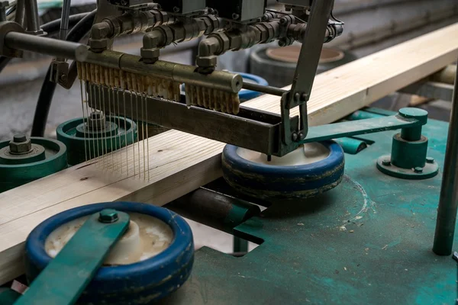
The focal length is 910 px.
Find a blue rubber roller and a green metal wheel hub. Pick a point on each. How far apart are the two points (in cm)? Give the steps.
Blue rubber roller: at (285, 171), depth ≈ 141.2 cm
Green metal wheel hub: at (95, 136), depth ≈ 155.9 cm
Offset across the image ≈ 32.1 cm
Depth offset = 155.9 − 141.2 = 14.7 cm
Distance = √(offset across the image² + depth offset²) = √(32.1² + 14.7²) = 35.3 cm
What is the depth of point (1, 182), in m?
1.443
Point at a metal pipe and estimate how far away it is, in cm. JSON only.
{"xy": [168, 71], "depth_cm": 131.5}
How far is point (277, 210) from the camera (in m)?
1.469
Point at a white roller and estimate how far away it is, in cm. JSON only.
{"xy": [127, 246], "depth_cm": 120.5}
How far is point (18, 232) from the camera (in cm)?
128.5
